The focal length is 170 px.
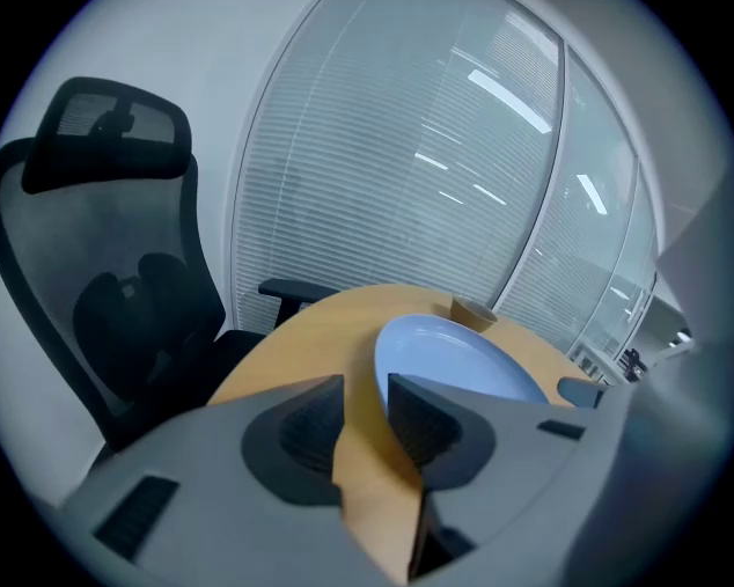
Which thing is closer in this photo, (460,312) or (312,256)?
(460,312)

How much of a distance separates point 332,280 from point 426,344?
1.518 ft

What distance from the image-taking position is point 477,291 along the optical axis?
0.656 meters

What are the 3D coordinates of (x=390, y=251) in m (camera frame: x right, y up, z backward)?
(0.082, 0.144, -0.588)

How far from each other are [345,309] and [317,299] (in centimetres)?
23.0

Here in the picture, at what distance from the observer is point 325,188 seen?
0.497 meters

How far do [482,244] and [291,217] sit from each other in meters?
0.692

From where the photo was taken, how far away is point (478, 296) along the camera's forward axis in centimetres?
66.7

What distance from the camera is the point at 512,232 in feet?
1.804

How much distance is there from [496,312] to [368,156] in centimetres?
78.8

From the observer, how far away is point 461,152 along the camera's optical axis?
0.441 metres

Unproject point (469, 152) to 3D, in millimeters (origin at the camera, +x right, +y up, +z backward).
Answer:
(342, 473, -439)

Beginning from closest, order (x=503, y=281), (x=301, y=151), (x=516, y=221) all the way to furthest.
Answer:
(x=301, y=151) → (x=516, y=221) → (x=503, y=281)

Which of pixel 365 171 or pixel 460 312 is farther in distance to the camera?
pixel 365 171

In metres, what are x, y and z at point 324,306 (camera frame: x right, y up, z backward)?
(-0.066, -0.020, -0.270)

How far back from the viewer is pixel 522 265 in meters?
0.578

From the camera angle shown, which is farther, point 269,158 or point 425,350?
point 269,158

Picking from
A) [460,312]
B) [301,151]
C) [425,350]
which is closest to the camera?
[425,350]

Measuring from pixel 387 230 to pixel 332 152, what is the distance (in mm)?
308

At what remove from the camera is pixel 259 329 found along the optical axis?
721 mm

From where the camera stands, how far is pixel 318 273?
0.619m

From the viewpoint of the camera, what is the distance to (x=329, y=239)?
567mm

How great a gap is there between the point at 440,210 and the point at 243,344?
2.615ft
